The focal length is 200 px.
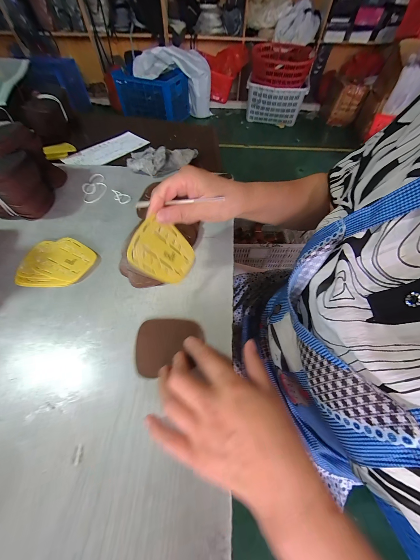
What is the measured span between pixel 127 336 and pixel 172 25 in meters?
2.621

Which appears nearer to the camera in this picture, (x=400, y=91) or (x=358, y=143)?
(x=400, y=91)

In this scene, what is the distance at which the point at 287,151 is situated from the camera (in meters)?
2.031

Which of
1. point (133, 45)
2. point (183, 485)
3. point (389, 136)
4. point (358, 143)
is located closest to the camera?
point (183, 485)

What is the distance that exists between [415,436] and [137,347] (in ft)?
0.866

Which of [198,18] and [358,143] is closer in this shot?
[198,18]

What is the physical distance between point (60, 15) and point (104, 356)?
268.6cm

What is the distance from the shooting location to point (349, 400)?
17.5 centimetres

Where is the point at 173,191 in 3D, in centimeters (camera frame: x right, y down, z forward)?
(-4.3, -10.5, 23.7)

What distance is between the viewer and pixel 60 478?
0.189 metres

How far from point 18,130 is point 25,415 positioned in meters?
0.435

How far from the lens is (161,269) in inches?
9.95

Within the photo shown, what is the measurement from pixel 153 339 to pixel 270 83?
253.7 centimetres

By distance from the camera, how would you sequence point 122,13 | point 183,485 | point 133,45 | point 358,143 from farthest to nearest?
point 358,143
point 133,45
point 122,13
point 183,485

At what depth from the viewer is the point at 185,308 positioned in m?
0.283

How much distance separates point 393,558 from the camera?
268 millimetres

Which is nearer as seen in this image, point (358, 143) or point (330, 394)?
point (330, 394)

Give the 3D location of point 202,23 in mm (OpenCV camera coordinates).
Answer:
(-60, -2109, 1643)

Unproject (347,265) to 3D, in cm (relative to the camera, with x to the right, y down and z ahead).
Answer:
(13.4, -1.4, 19.4)

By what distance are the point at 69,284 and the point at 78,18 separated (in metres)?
2.449

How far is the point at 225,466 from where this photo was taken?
16.5cm

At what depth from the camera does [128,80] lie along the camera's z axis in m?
1.751

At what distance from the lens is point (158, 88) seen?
1.872 m
